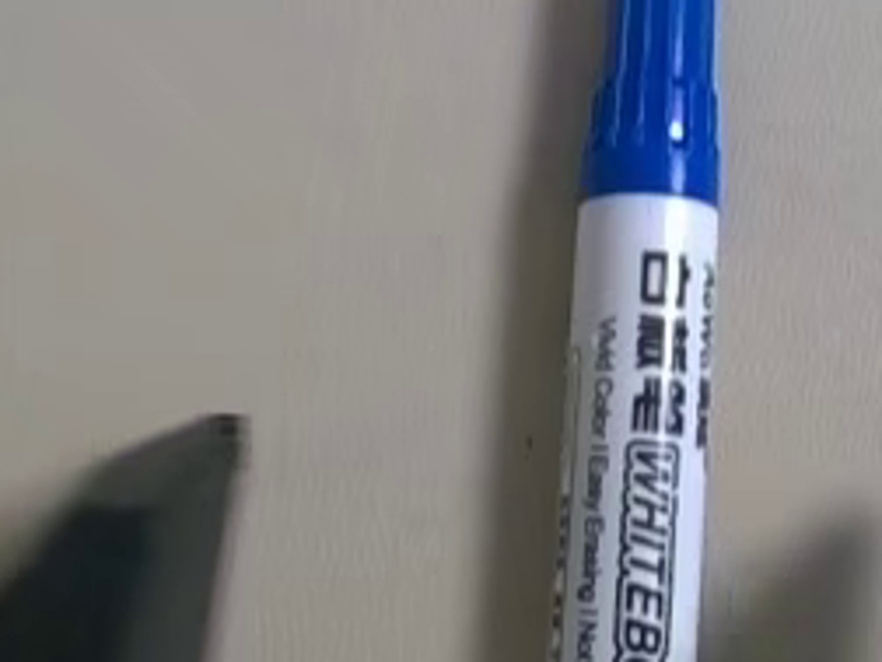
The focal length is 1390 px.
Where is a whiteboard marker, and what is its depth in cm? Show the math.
Position in the image: (631, 464)
Endpoints: (561, 468), (704, 476)
Span in the image = √((704 − 561)² + (476 − 468)²) = 143 px
Real span ≈ 1.4 cm
Depth = focal length × real span ÷ span in the image = 1390 × 1.4 ÷ 143 = 13.6 cm
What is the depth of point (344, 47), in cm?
14.3
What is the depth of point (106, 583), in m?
0.089
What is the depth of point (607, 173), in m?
0.136
